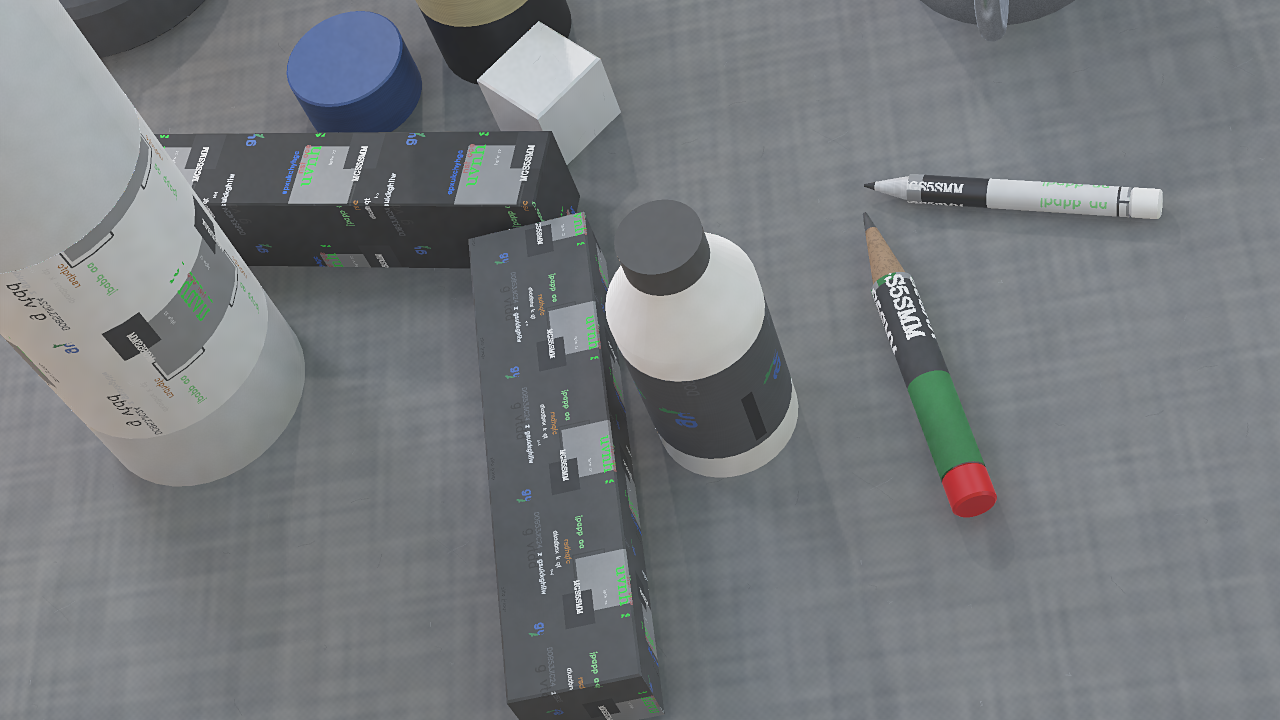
Q: So how far away from us is the block near (550, 90) in this picture? Report lengths in meters. Number only.
A: 0.816
Q: Measure the block near (550, 90) to the marker near (1025, 195), straight line. Report lengths in meters. Number only.
A: 0.196
Q: what depth is the marker near (1025, 195) at
Report lengths in meters. Number only.
A: 0.768
Q: Let me know whether the box near (372, 192) is farther from the camera than 1.8 metres. True or false?
A: false
